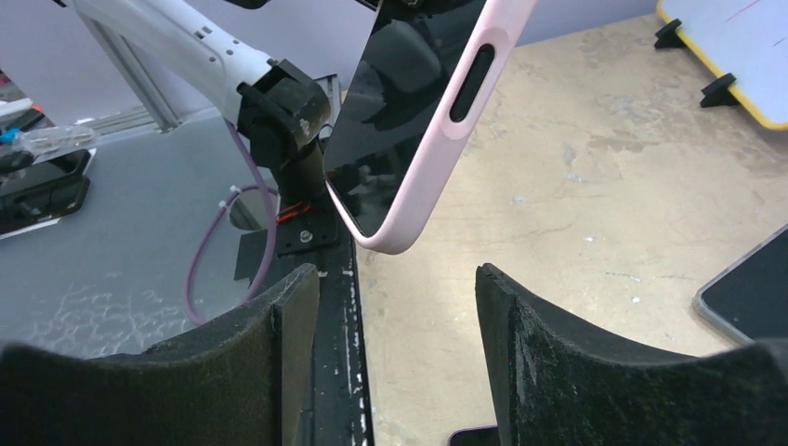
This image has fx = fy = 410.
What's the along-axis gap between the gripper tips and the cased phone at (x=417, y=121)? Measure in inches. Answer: 0.2 inches
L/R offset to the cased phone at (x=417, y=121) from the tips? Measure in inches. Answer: 0.2 inches to the right
